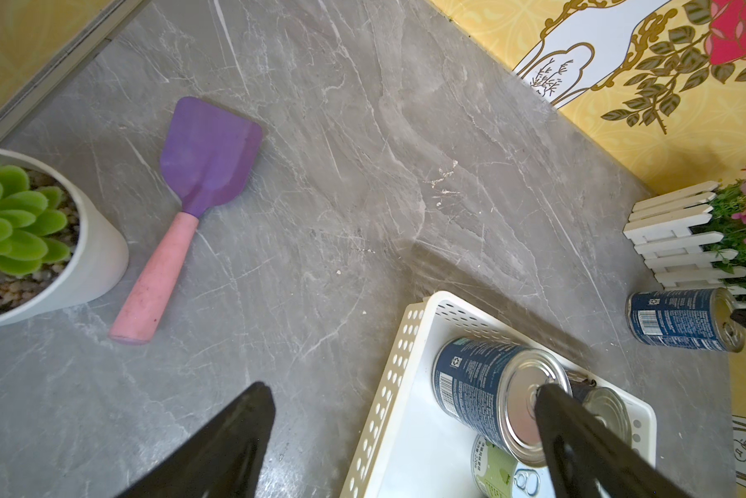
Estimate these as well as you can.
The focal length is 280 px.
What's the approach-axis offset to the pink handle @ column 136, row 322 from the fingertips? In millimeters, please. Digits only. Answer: 96
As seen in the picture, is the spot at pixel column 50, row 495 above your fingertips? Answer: no
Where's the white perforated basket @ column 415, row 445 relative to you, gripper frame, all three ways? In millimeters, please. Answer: right by 17, down by 230, forward by 112
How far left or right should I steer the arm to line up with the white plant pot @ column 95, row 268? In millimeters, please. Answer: left by 198
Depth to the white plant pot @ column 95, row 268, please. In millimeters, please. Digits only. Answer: 180
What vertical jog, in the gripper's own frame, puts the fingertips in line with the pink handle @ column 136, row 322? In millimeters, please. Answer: down by 55
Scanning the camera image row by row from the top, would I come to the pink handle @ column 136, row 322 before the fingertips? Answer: yes
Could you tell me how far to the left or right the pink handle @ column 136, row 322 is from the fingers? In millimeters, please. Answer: left by 195
